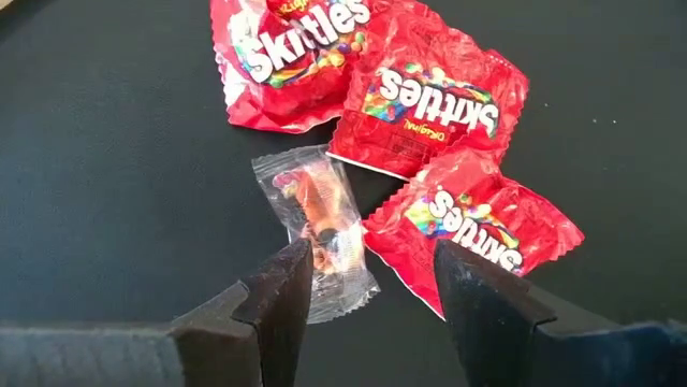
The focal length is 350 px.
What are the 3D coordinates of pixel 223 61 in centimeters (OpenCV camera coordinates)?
(-4.7, -5.2, 13.3)

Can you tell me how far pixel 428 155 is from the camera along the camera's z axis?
5.93 inches

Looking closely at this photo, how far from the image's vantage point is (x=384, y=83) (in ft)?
0.451

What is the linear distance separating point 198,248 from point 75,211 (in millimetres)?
48

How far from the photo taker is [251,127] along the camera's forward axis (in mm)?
141

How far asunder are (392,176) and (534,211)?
0.215 feet

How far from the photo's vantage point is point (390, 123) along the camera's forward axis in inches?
5.62

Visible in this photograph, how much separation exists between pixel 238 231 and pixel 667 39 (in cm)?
24.0

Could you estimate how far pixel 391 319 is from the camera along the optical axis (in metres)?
0.164

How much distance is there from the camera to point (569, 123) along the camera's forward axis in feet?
0.575

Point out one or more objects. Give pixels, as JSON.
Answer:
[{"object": "clear-wrapped sweet", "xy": [317, 230]}]

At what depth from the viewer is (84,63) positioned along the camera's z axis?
13.1 centimetres

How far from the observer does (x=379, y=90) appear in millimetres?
138

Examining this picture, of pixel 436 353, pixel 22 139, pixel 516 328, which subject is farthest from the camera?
pixel 436 353

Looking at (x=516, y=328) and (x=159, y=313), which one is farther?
(x=159, y=313)

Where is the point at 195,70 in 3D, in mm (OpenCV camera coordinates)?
(-61, -51, 139)

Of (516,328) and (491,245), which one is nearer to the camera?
(516,328)
